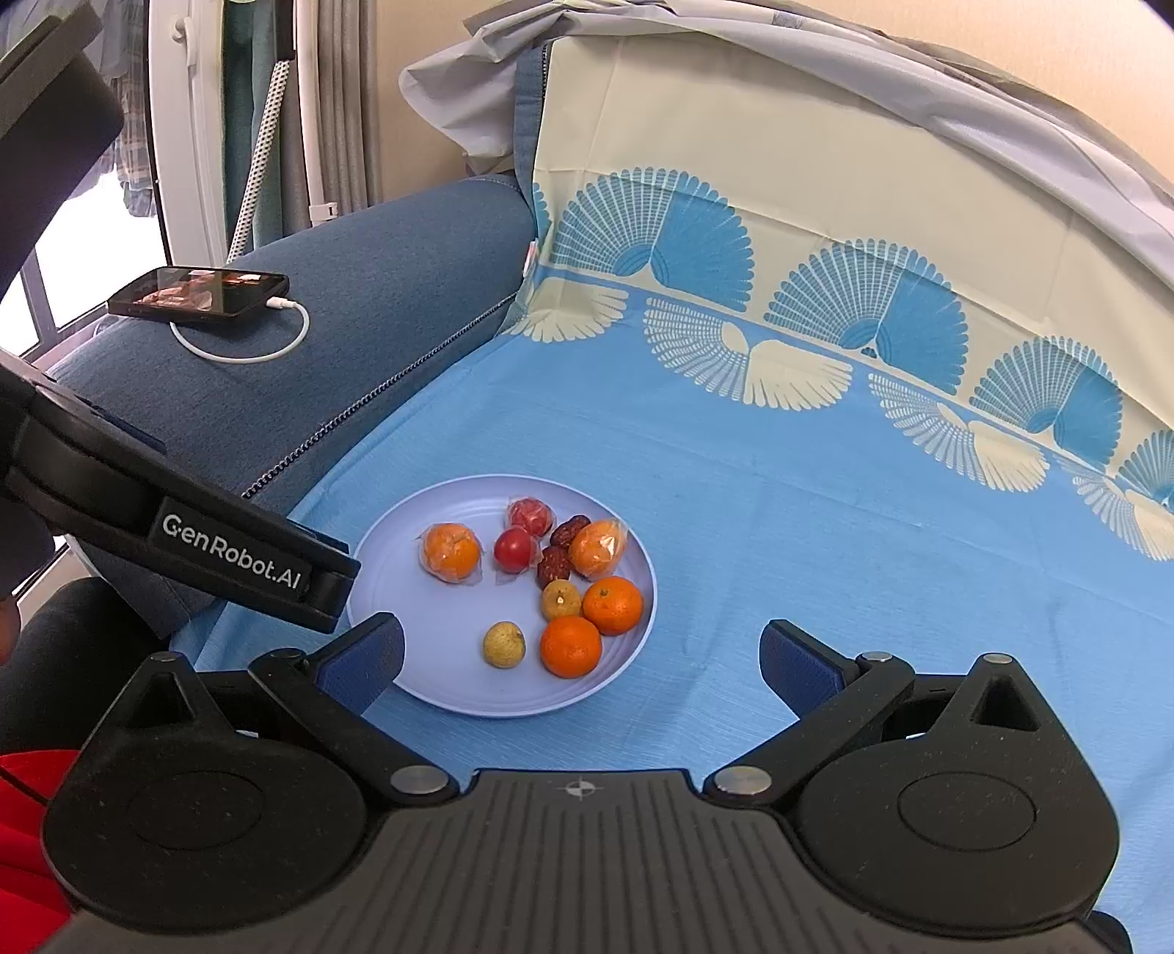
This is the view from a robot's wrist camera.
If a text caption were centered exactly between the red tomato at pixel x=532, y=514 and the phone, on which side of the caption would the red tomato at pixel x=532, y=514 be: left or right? Right
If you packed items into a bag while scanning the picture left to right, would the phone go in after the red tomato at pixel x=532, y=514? No
